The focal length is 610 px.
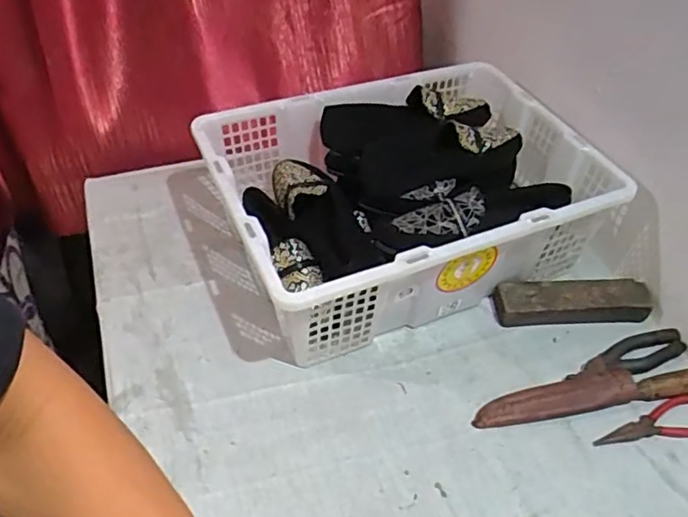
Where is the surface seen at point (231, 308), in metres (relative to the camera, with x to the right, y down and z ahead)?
(-0.146, 0.064, 0.789)

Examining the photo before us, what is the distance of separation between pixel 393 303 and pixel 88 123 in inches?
24.30

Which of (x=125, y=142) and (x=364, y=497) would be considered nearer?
(x=364, y=497)

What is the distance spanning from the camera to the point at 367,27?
1.07 metres

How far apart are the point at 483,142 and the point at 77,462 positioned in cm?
62.2

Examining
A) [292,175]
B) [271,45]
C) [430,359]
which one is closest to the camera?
[430,359]

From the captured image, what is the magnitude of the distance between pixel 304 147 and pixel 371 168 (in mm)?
102

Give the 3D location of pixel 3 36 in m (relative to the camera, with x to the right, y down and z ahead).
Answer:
(-0.515, -0.336, 0.932)

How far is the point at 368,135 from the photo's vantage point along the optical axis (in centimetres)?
84.9

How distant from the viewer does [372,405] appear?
2.289 feet

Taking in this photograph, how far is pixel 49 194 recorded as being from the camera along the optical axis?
3.340 ft

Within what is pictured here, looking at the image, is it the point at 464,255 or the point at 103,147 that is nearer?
the point at 464,255

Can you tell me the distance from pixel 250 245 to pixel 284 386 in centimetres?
17.4

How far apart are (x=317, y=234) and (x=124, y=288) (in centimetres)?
26.5

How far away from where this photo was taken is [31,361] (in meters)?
0.33

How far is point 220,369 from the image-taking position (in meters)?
0.73

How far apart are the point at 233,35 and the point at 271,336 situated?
57.2 centimetres

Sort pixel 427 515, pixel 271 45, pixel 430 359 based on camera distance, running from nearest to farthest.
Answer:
pixel 427 515 → pixel 430 359 → pixel 271 45

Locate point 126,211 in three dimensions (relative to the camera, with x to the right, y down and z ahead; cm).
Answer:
(-32.1, -7.0, 90.2)

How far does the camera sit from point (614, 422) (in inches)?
26.76

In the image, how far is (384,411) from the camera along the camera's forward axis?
27.25 inches

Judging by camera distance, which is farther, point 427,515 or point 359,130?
point 359,130

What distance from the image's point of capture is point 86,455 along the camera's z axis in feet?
1.07
